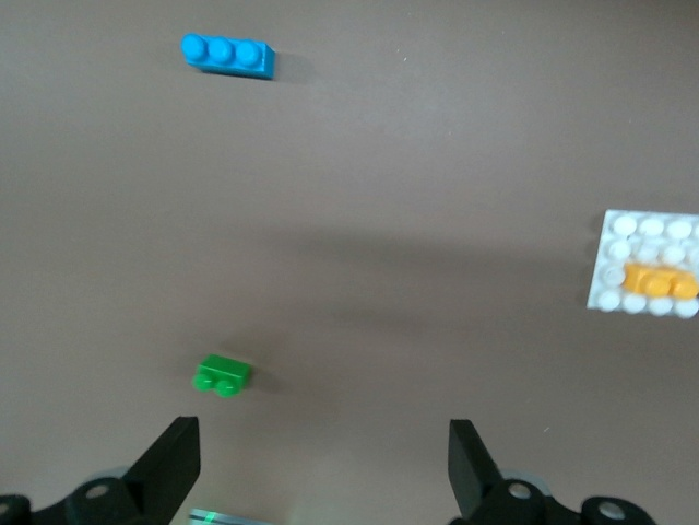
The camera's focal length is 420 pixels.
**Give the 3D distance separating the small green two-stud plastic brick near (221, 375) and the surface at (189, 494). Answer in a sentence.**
The segment joining the small green two-stud plastic brick near (221, 375) and the surface at (189, 494) has a length of 260 mm.

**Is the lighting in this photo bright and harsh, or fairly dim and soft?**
Fairly dim and soft

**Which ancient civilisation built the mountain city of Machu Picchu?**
The Inca

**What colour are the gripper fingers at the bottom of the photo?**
Black

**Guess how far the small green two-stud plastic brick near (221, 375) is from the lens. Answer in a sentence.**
The small green two-stud plastic brick near (221, 375) is at a depth of 582 mm.

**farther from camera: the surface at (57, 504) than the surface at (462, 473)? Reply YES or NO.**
NO

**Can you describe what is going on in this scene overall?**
A few plastic building bricks are spread out on a plain, dull surface, and one of them sits on a pale studded plate. Two black gripper fingers reach in from the bottom of the view, and nothing is held between them.

